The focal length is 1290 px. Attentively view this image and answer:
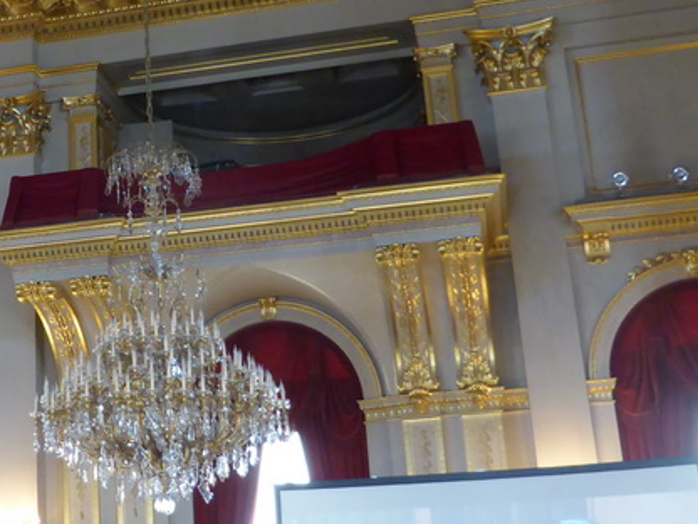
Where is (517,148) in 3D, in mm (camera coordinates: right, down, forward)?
(1382, -951, 10968)

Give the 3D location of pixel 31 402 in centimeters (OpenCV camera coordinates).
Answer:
(-275, 122, 1100)

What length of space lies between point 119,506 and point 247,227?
2538 mm

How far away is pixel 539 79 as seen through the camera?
11.1m

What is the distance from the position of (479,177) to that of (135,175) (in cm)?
298

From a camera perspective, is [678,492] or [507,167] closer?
[678,492]

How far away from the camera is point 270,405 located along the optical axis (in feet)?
27.0

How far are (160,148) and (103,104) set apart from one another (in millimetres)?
702

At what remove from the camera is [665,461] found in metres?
7.61

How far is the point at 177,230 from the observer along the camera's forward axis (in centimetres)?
988

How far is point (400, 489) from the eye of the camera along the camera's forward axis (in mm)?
7829

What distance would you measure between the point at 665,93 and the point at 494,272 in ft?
6.79

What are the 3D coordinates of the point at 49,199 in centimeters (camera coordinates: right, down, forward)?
(-248, -52, 1048)

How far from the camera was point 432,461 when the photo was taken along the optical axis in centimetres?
1010

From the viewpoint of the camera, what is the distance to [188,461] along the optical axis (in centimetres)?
786

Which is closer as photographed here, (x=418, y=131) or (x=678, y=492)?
(x=678, y=492)

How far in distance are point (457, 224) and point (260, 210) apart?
1.54 m

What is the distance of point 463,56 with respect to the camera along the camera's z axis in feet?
37.7

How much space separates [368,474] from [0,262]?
3.69 m

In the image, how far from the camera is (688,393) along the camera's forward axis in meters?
10.5
